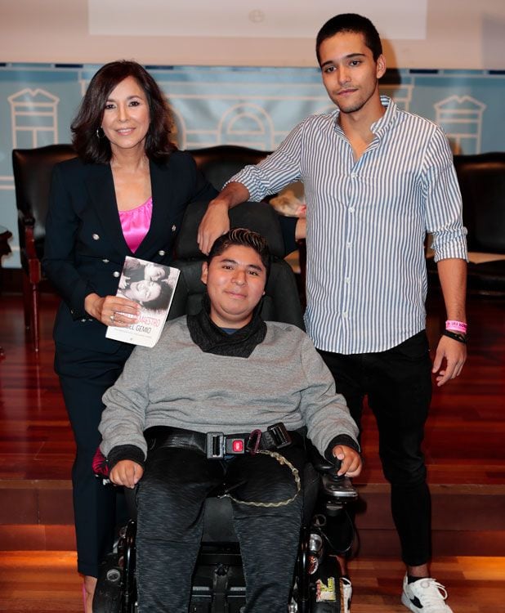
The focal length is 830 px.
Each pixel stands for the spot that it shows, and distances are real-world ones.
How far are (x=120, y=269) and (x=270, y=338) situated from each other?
454 millimetres

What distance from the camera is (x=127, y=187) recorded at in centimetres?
229

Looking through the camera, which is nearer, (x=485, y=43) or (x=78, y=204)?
(x=78, y=204)

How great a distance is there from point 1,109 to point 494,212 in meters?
3.39

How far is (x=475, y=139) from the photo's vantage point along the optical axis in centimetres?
583

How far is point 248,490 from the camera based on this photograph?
6.46 ft

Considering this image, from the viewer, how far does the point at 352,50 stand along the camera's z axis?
214 cm

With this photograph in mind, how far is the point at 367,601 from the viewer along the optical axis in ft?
8.58

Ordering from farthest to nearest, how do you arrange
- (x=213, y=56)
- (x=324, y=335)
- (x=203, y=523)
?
(x=213, y=56)
(x=324, y=335)
(x=203, y=523)

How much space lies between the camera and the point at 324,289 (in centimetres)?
230

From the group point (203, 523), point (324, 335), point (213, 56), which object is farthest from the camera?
point (213, 56)

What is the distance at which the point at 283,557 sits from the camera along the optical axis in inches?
75.2

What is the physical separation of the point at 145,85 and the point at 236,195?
0.39 metres

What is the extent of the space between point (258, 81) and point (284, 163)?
11.4ft

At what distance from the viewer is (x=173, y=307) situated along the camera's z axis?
241 centimetres

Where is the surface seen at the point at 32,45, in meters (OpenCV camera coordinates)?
(-1.49, -1.77, 5.64)

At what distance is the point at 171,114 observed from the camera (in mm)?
2322

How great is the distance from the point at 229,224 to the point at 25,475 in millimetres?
1288

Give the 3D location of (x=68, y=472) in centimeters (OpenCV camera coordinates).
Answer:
(-67, 60, 303)

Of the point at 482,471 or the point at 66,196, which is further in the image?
the point at 482,471

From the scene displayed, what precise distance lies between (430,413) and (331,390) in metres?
1.62

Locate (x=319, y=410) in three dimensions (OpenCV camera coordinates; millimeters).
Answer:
(179, 276, 2205)

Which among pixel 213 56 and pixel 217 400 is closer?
pixel 217 400
